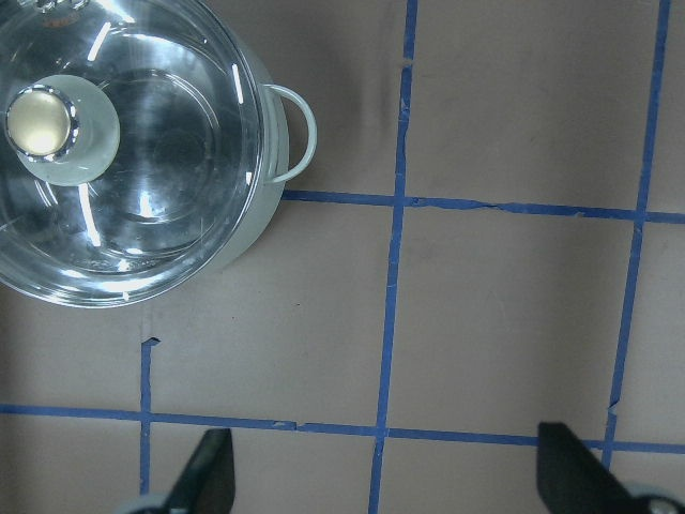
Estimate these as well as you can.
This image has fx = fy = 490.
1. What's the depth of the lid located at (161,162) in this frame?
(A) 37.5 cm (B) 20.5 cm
(A) 37.5 cm
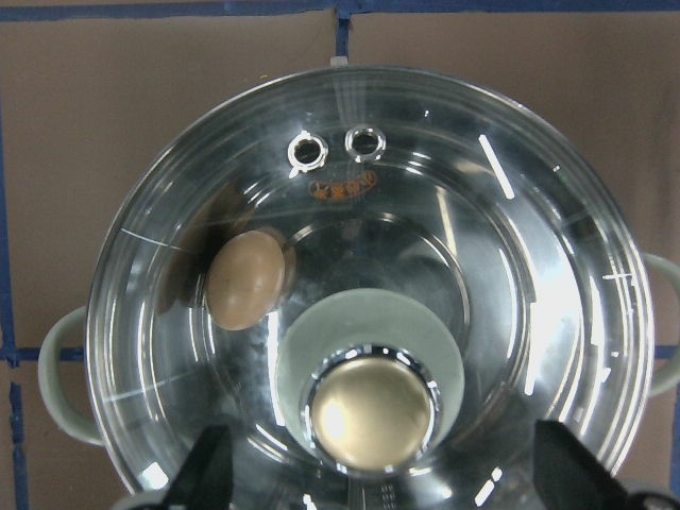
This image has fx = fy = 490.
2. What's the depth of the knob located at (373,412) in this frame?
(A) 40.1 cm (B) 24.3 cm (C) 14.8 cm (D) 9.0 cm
(C) 14.8 cm
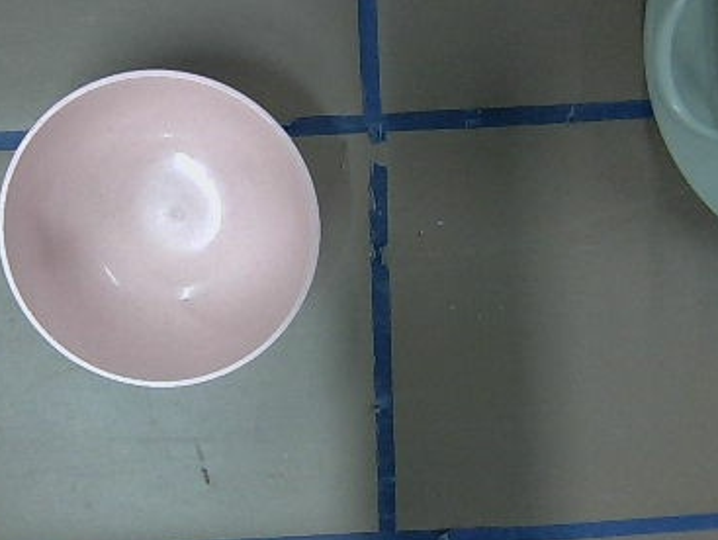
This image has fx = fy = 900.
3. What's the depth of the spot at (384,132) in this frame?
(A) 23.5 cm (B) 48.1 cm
(B) 48.1 cm
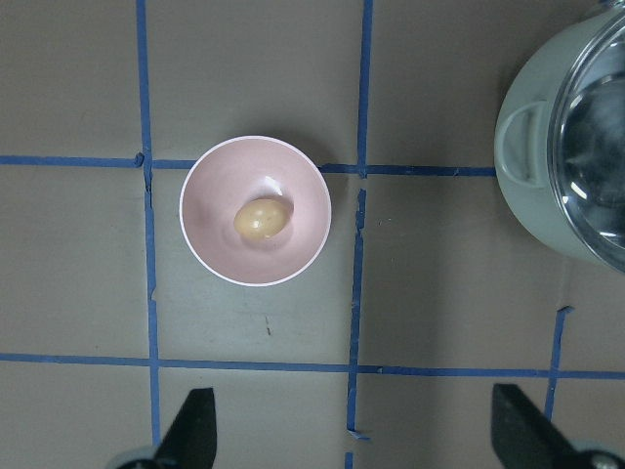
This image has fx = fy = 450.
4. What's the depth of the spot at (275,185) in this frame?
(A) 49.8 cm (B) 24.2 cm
(A) 49.8 cm
